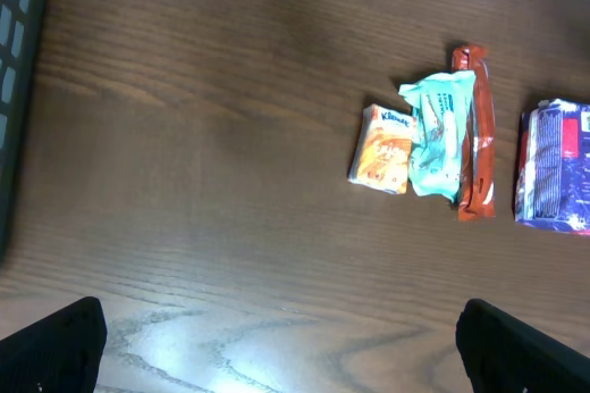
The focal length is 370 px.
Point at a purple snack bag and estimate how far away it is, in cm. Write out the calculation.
Pixel: (579, 182)
Edge pixels: (576, 232), (587, 104)
Size in pixels = √((587 - 576)² + (232 - 104)²) = 128 px
Physical size ≈ 12.1 cm
Distance from the camera = focal length × physical size / size in pixels = 370 × 12.1 / 128 = 35.0 cm
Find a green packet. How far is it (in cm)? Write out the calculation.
Pixel: (438, 97)
Edge pixels: (422, 195), (438, 74)
Size in pixels = √((438 - 422)² + (195 - 74)²) = 122 px
Physical size ≈ 11.3 cm
Distance from the camera = focal length × physical size / size in pixels = 370 × 11.3 / 122 = 34.3 cm
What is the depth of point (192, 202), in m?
0.340
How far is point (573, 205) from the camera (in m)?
0.335
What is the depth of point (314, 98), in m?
0.361
